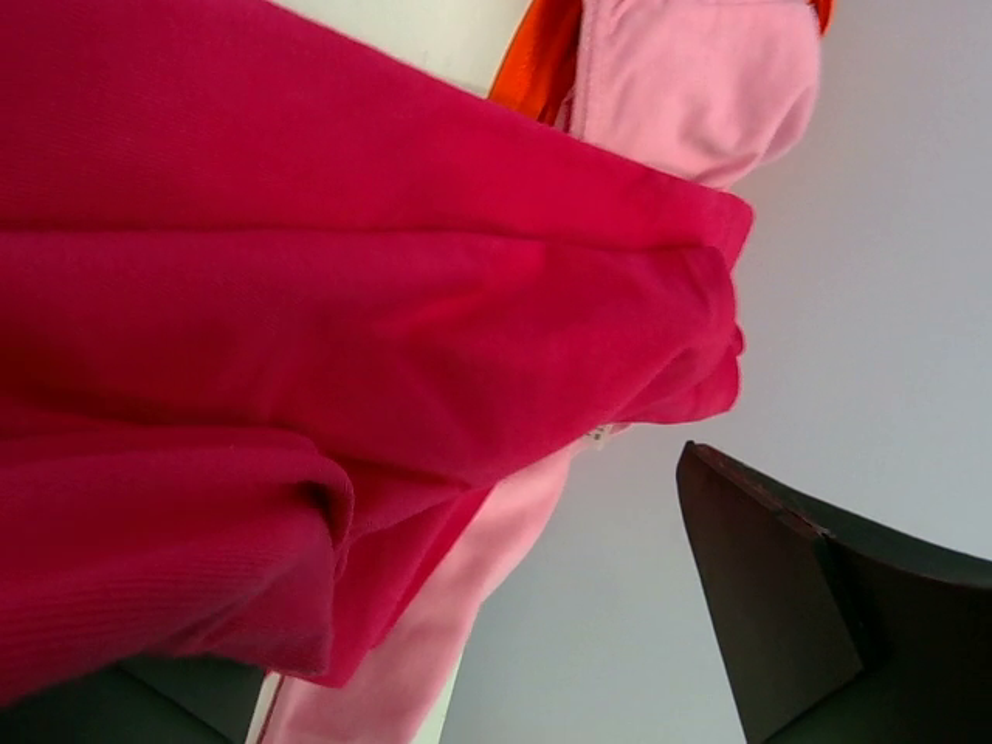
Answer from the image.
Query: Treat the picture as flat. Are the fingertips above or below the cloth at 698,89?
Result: Below.
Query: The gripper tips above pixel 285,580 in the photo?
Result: Yes.
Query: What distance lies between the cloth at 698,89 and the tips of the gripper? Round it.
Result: About 17 centimeters.
